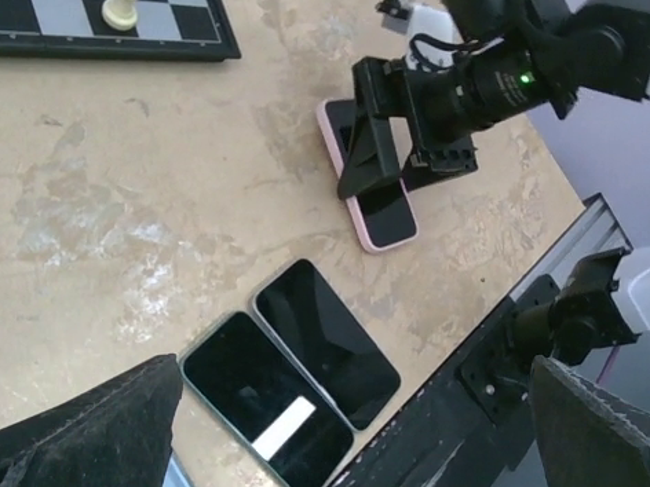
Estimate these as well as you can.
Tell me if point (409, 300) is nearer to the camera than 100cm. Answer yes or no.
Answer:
Yes.
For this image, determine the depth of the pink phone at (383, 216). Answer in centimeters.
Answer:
56.7
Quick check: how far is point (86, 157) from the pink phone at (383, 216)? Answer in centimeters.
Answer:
25.9
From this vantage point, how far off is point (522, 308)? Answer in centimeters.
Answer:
62.6
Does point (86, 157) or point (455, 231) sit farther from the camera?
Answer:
point (455, 231)
